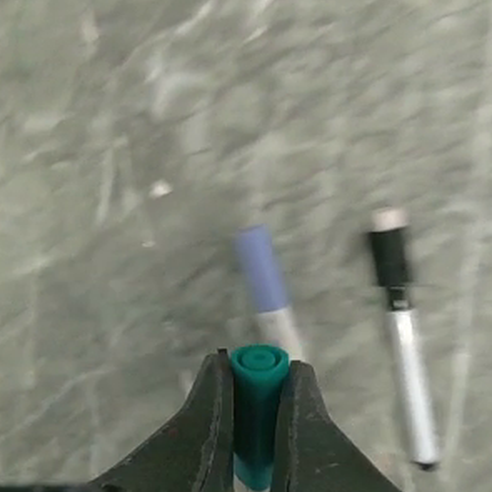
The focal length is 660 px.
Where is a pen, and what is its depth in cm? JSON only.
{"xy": [389, 222], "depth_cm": 25.5}
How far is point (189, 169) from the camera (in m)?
0.230
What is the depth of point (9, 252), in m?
0.207
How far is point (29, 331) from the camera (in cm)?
21.1
